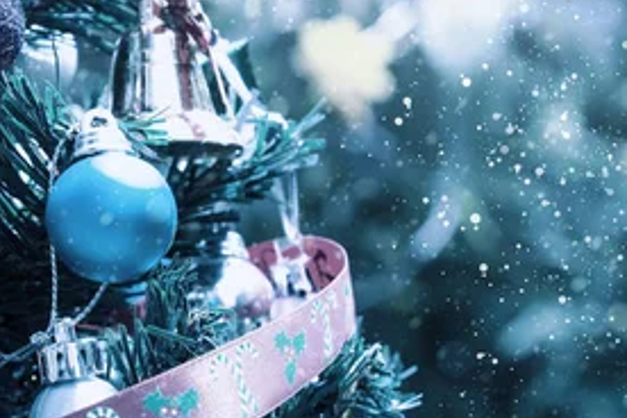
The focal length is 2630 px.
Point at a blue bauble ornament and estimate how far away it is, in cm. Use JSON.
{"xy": [110, 207], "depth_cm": 57.5}
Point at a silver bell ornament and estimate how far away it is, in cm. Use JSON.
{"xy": [171, 67], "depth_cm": 63.6}
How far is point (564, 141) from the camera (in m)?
0.752
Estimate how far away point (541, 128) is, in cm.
75.3
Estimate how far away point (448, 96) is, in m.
0.761
